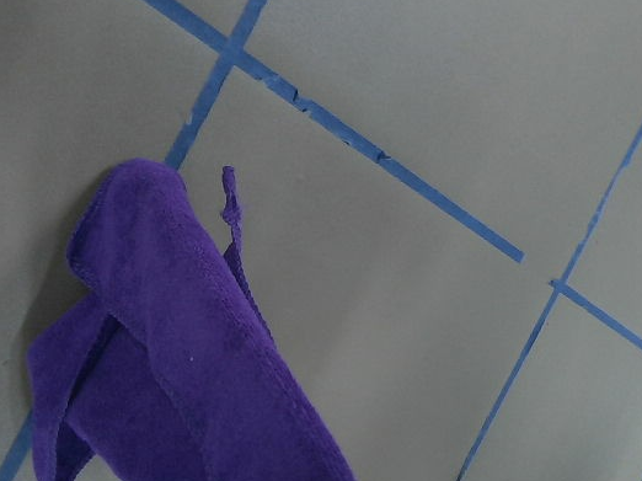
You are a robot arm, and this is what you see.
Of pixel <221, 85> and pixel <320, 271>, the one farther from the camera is pixel <320, 271>.
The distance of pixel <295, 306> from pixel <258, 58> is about 16.6 cm.
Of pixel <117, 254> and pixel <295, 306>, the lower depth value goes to pixel <117, 254>.
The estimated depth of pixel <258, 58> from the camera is 33.4 cm.
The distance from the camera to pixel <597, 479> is 72.6 cm.
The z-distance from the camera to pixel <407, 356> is 47.4 cm.
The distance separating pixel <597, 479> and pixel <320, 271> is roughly 55.5 cm.
